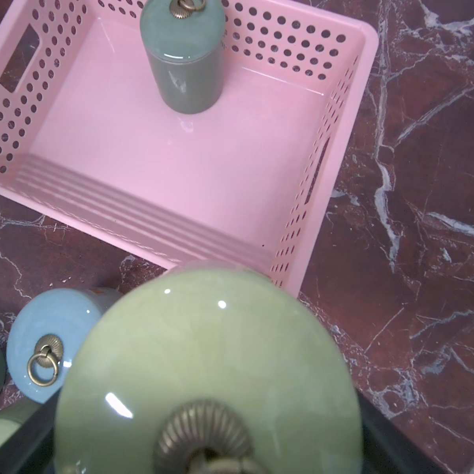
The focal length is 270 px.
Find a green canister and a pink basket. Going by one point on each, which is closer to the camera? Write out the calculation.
Green canister: at (181, 25), depth: about 23.6 cm
Pink basket: at (215, 183), depth: about 30.7 cm
Comparison: 23.6 < 30.7
Closer: green canister
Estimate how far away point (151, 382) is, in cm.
6.3
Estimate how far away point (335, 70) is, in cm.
28.3
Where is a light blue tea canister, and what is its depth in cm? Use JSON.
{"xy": [51, 326], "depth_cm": 20.2}
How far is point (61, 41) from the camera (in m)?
0.313
